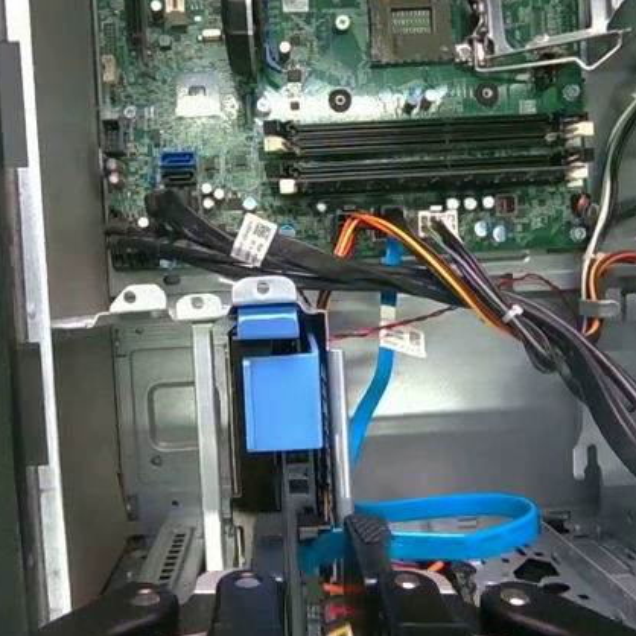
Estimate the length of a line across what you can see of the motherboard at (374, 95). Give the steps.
True span ≈ 24.5 cm
Opposite edges: (101, 95), (583, 95)
Span in pixels = 583 - 101 = 482 px
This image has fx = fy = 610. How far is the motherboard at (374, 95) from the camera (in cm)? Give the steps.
Distance from the camera = focal length * true span / span in pixels = 610 * 24.5 / 482 = 31.0 cm
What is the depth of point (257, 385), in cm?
16.6
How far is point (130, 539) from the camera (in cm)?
31.1
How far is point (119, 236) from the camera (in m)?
0.289
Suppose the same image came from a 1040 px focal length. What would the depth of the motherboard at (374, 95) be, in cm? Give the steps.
Distance from the camera = focal length * true span / span in pixels = 1040 * 24.5 / 482 = 52.9 cm
